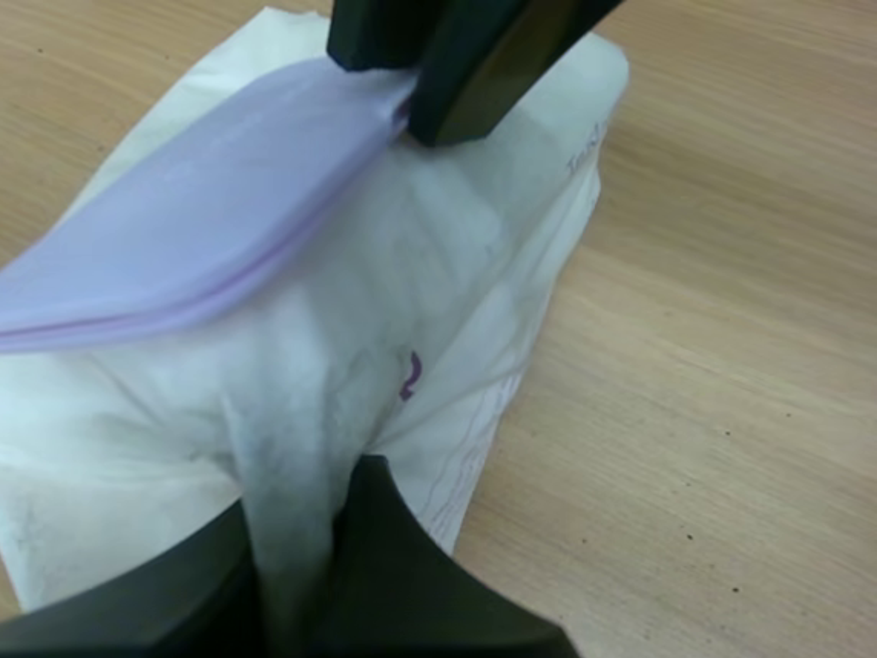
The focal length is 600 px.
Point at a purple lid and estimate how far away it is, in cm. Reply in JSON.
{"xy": [213, 213], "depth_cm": 8.7}
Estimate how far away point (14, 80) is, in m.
0.24
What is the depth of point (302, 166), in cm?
9.1
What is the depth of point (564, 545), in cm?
16.4
